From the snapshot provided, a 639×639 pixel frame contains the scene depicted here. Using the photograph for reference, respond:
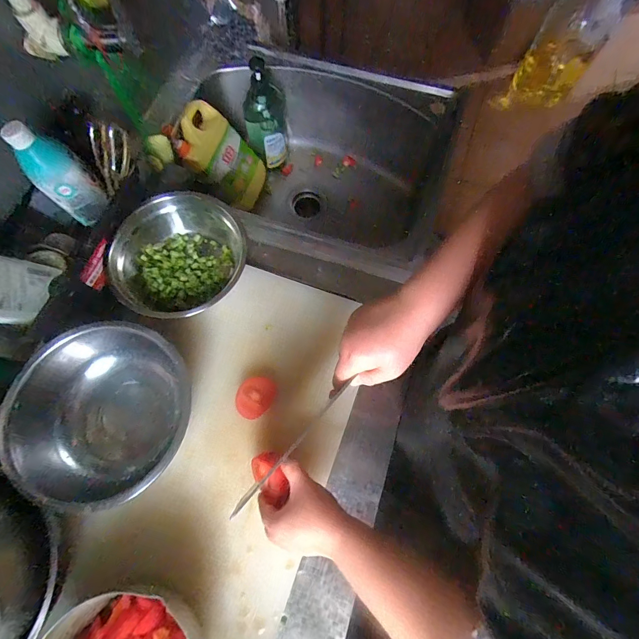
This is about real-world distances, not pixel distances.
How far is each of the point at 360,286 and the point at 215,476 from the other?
1.195 ft

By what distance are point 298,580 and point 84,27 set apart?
77.5cm

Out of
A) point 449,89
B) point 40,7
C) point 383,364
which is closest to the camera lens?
point 383,364

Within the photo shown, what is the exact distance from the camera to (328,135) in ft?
3.09

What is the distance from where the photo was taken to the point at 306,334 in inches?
21.65

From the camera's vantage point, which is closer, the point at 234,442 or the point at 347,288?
the point at 234,442

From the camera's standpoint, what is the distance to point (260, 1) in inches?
31.23

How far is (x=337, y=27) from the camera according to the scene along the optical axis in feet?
3.21

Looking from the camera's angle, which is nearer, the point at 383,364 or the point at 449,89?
the point at 383,364

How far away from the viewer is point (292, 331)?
54.8 centimetres

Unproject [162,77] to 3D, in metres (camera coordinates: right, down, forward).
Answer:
(-0.326, -0.503, 0.723)

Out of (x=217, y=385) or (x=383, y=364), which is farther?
(x=217, y=385)

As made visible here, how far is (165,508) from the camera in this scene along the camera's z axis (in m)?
0.47

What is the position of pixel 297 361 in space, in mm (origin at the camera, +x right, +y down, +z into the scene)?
(-34, 64, 535)

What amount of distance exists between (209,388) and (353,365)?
24.5 cm

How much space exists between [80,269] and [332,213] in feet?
2.09

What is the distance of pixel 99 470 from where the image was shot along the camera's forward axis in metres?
0.46

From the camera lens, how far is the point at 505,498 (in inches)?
8.24

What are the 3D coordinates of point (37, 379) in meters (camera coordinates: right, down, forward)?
(-0.381, 0.081, 0.471)

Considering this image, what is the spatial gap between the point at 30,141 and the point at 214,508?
53.6cm

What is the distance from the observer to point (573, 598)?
0.561 feet

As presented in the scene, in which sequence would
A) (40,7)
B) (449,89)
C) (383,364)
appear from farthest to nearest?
(449,89) > (40,7) > (383,364)

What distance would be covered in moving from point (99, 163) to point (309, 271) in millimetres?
363
